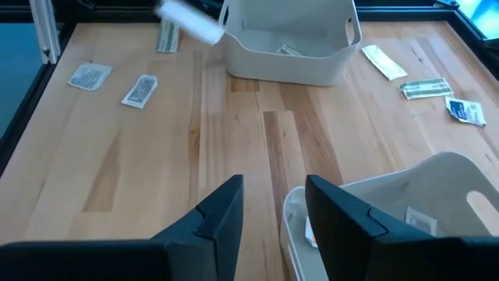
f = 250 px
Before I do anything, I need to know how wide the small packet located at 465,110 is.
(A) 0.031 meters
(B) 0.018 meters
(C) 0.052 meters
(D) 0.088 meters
C
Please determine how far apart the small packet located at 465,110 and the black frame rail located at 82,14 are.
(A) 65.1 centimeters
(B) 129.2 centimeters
A
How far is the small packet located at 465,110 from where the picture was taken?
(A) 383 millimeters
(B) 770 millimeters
A
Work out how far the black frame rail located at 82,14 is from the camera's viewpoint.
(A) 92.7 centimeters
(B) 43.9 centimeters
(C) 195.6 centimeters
B
